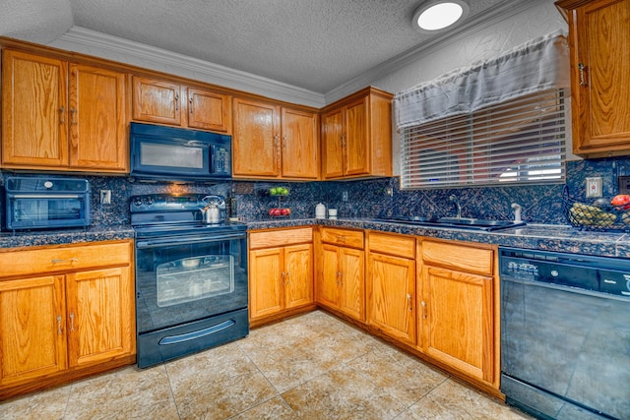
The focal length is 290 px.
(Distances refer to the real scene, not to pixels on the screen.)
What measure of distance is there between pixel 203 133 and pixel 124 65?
0.74 metres

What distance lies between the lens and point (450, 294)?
6.11ft

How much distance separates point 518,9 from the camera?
2043mm

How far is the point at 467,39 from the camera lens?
93.0 inches

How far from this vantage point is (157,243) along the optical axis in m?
2.11

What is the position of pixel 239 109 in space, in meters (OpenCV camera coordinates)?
(-0.74, -0.99, 2.86)

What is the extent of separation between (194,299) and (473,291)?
1998mm

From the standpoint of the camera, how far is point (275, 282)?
278 cm

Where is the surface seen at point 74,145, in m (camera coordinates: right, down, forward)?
(-1.77, -0.48, 2.13)

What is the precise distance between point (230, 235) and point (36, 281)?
4.00 ft

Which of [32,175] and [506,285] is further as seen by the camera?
[32,175]

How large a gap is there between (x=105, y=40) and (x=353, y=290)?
3008 mm

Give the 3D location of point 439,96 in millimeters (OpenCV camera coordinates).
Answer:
(1056, -960, 2461)

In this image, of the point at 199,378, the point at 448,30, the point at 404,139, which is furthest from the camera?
the point at 404,139

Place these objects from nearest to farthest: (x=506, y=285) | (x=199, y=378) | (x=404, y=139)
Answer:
(x=506, y=285)
(x=199, y=378)
(x=404, y=139)

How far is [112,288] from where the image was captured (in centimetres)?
201

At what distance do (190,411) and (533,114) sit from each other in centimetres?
289

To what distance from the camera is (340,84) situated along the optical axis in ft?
11.4

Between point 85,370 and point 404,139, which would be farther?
point 404,139

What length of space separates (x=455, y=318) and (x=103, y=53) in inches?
134

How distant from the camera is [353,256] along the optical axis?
2.63 m

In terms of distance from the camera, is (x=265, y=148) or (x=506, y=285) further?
(x=265, y=148)

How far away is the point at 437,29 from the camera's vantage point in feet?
7.42
